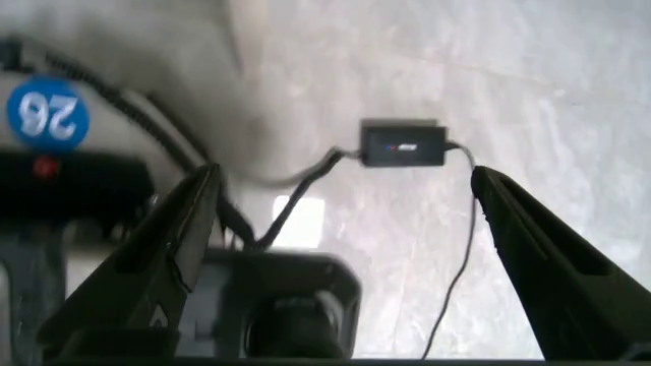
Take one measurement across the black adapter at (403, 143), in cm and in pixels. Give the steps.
Actual span ≈ 19.9 cm
Endpoints: (361, 143), (446, 143)
Apparent span = 446 - 361 = 85 px
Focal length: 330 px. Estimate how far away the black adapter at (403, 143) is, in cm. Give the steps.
Depth = focal length · actual span / apparent span = 330 · 19.9 / 85 = 77.3 cm
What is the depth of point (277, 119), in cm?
74.5
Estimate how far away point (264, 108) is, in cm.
73.5
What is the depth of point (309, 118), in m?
0.757
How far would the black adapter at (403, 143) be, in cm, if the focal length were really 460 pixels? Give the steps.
Depth = focal length · actual span / apparent span = 460 · 19.9 / 85 = 107.7 cm
